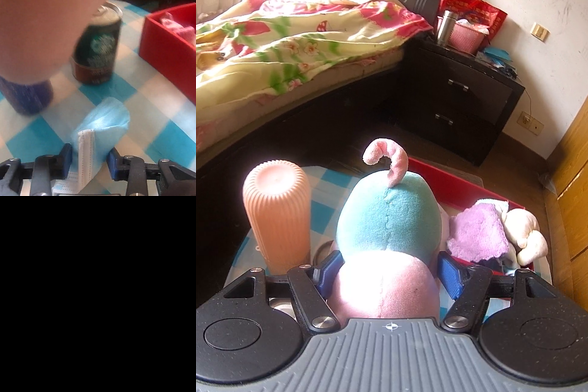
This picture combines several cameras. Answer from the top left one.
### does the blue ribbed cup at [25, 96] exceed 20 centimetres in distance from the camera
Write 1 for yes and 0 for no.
0

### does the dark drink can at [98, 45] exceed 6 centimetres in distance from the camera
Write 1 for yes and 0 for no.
1

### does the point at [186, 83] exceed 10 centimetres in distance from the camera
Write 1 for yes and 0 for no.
1

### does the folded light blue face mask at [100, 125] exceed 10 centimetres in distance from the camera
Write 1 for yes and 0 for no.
1

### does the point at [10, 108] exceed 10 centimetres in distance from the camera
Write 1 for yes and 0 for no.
1

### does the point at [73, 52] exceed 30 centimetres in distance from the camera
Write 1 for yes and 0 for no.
0

